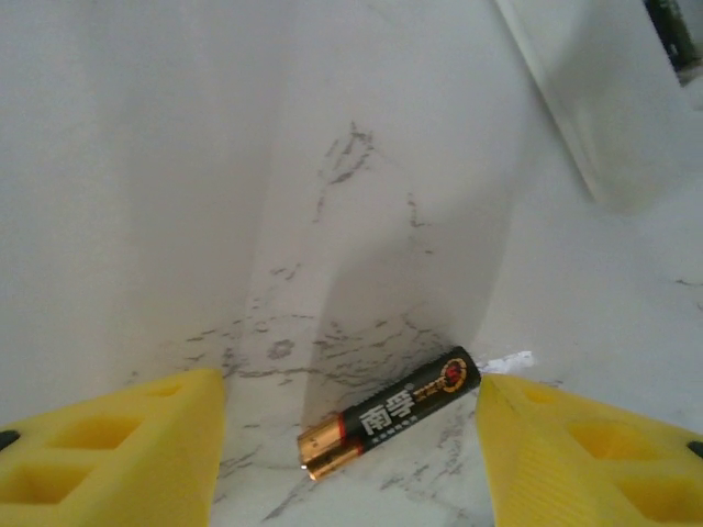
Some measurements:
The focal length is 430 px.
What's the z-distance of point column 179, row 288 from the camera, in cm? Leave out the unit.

9

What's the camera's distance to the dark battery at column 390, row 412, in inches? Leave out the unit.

4

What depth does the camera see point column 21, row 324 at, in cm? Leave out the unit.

8

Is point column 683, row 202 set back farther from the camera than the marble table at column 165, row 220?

Yes

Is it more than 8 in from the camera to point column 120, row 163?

No

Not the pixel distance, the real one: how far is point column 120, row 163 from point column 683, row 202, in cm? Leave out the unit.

13

